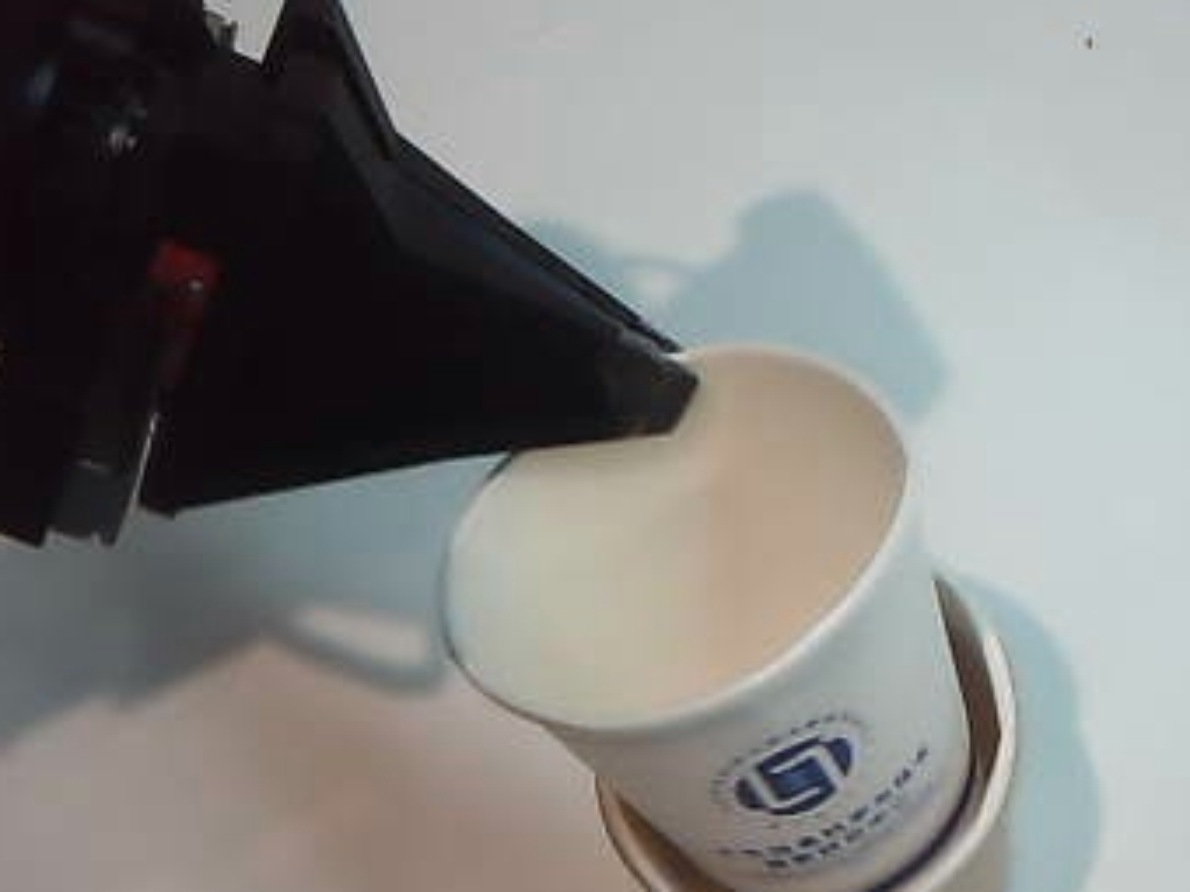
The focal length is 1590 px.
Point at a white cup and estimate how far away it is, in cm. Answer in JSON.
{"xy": [701, 603], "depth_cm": 25.8}
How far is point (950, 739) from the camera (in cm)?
27.0
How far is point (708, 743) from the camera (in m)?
0.23
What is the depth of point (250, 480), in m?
0.23
